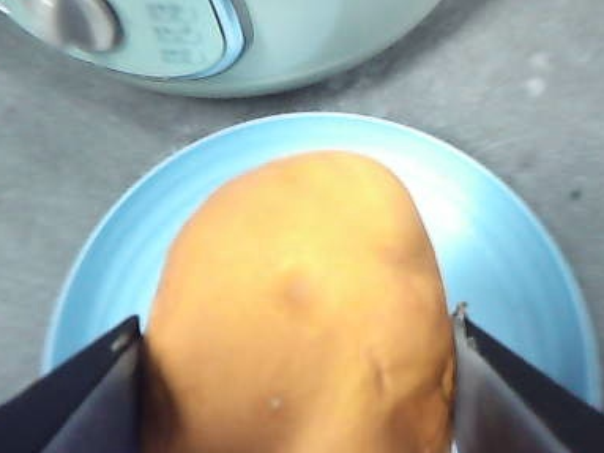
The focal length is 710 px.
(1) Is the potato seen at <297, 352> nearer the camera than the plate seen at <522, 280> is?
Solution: Yes
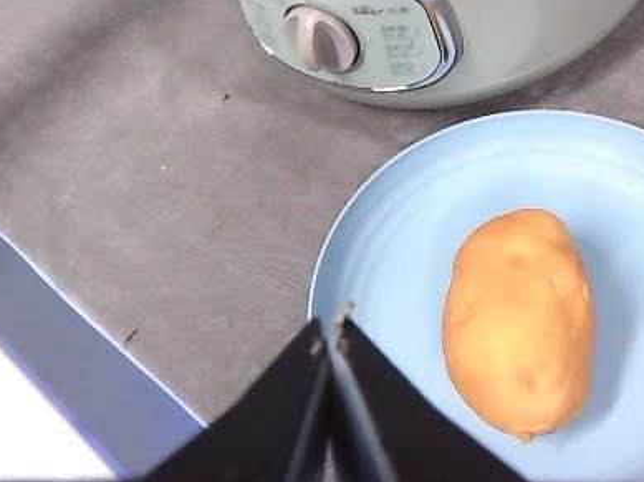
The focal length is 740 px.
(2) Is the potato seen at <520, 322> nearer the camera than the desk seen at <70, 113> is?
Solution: Yes
